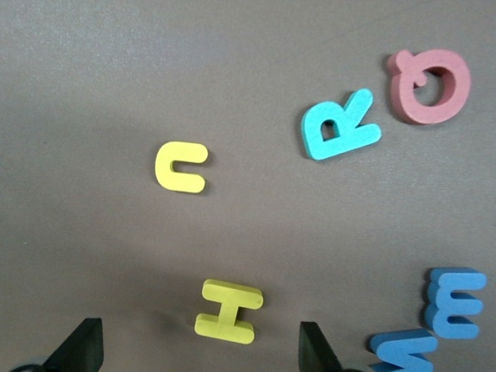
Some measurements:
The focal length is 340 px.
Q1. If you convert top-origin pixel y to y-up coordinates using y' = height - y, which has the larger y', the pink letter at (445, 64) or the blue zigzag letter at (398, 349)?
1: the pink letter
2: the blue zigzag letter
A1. 1

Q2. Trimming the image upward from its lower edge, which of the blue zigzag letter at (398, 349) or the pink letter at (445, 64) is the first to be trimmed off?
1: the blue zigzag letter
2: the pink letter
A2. 1

